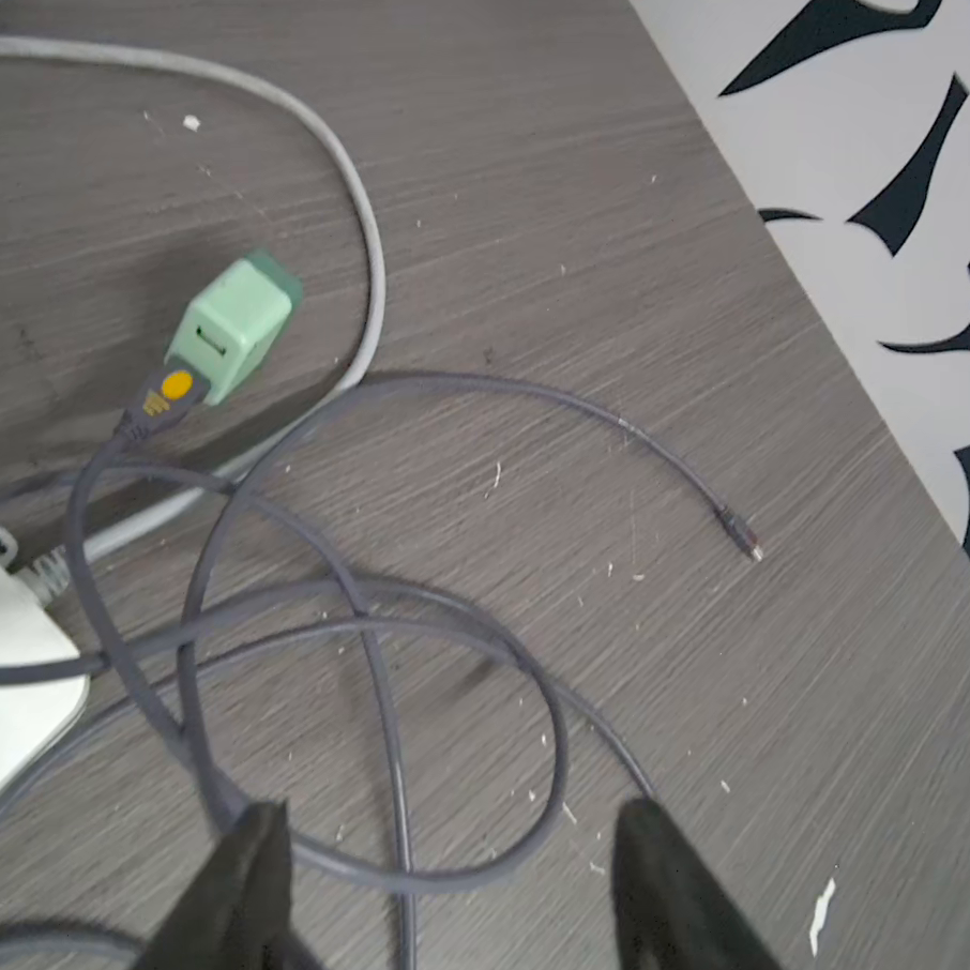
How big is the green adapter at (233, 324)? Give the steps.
True size: about 4.7 cm
Endpoints: (190, 368), (287, 271)
Size in pixels = sqrt((287 - 190)^2 + (368 - 271)^2) = 137 px
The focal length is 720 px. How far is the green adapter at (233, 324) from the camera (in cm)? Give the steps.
Depth = focal length * true size / size in pixels = 720 * 4.7 / 137 = 24.7 cm
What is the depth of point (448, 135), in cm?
42.4
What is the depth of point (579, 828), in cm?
30.5
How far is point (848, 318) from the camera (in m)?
0.591
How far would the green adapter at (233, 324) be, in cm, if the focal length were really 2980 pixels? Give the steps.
Depth = focal length * true size / size in pixels = 2980 * 4.7 / 137 = 102.2 cm
